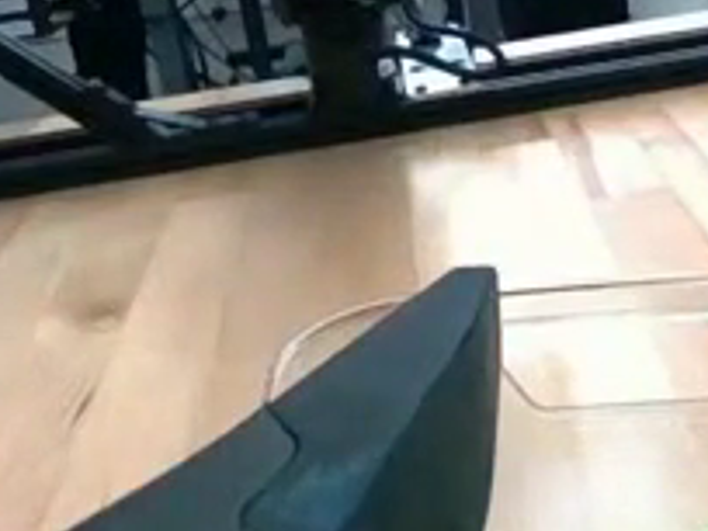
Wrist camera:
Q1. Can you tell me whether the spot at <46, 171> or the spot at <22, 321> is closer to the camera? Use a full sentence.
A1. The spot at <46, 171> and the spot at <22, 321> differ in depth, and the closer of them is the spot at <22, 321>.

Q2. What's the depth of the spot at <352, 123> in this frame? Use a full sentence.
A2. In camera coordinates, the spot at <352, 123> has a depth of 0.754 m.

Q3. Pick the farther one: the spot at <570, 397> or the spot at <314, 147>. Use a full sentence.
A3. Ranking the spot at <570, 397> and the spot at <314, 147> by depth, the farther comes out as the spot at <314, 147>.

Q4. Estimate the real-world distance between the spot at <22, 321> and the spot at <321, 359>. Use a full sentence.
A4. Going straight from the spot at <22, 321> to the spot at <321, 359> covers 0.174 m.

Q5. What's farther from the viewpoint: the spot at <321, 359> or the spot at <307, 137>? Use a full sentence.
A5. From the camera's viewpoint, the farther of the spot at <321, 359> and the spot at <307, 137> is the spot at <307, 137>.

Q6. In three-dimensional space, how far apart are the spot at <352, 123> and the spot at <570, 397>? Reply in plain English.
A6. Straight-line distance, the spot at <352, 123> to the spot at <570, 397>: 0.371 m.

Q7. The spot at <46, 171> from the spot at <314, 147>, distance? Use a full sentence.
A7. distance from the spot at <46, 171> to the spot at <314, 147> is roughly 0.173 m

